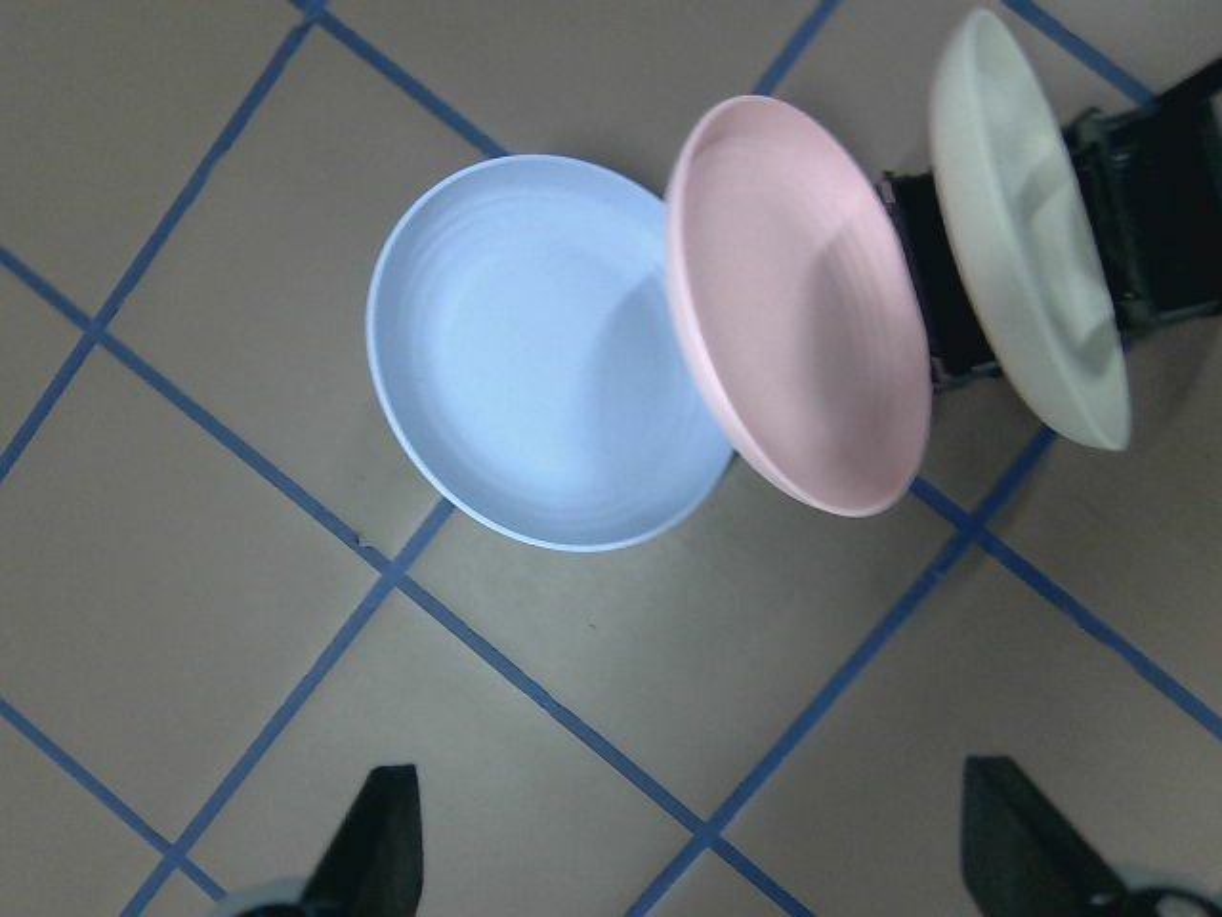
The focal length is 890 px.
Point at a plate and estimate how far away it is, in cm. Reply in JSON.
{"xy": [537, 390], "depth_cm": 44.5}
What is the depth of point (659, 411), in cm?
44.3
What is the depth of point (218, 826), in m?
0.493
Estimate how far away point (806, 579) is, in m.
0.448
